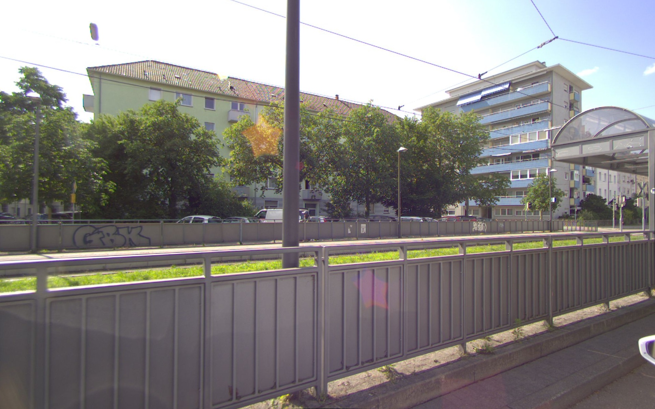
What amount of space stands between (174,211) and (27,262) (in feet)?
54.2

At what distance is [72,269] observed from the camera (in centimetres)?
855

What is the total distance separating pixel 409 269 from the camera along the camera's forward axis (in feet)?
28.4

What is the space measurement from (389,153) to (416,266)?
27.6m

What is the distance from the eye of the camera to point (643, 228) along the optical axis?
5.09 m

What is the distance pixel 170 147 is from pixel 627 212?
73359mm

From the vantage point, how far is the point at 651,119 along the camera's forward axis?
5847 millimetres

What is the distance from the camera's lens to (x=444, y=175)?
34495 millimetres

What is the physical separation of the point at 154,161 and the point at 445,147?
2656 cm

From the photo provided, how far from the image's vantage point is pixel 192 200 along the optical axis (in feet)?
84.9

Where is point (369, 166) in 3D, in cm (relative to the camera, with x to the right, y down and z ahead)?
(362, -356, 3040)

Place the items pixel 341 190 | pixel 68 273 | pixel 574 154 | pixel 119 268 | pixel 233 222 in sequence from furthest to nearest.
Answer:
pixel 341 190 → pixel 233 222 → pixel 119 268 → pixel 68 273 → pixel 574 154

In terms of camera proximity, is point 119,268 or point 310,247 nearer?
point 119,268

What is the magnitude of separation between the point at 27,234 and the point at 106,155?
13988mm

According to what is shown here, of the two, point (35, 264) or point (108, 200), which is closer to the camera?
point (35, 264)

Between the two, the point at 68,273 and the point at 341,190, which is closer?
the point at 68,273

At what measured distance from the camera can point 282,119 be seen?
221cm

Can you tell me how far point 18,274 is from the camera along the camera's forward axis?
26.1 ft

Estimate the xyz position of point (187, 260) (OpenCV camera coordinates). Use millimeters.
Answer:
(-4272, 1553, 10071)

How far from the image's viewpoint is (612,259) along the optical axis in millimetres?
4595

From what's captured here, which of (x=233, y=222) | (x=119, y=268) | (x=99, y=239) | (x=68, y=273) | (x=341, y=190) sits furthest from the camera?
(x=341, y=190)

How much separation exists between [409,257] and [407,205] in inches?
979

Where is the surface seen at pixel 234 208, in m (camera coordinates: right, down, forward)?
(-7.27, 0.11, 25.47)
